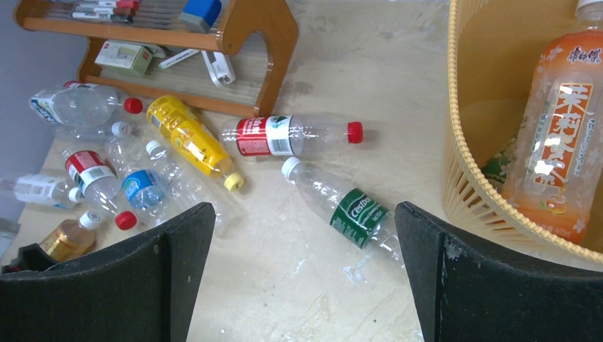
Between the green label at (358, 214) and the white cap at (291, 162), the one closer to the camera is the green label.
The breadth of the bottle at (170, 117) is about 5.7 centimeters.
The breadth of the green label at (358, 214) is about 5.4 centimeters.
